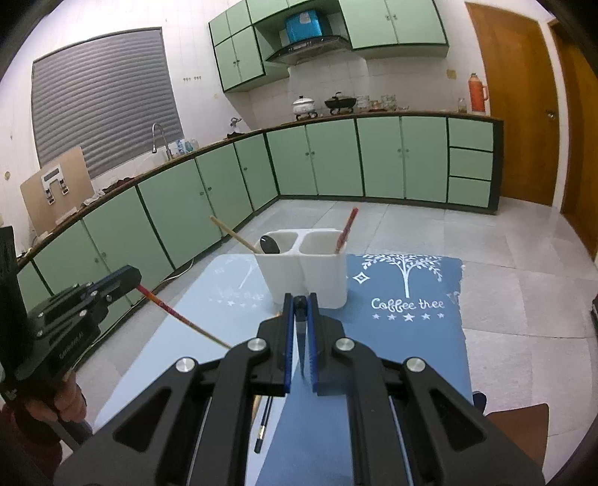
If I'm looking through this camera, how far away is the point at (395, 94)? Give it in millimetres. 1703 mm
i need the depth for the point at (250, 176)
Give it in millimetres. 2038 mm
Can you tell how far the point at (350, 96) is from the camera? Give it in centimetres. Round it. 193 cm
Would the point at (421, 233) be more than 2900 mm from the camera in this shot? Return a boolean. false
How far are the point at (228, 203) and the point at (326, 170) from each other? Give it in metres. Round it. 0.92 m
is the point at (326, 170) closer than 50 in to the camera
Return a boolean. false
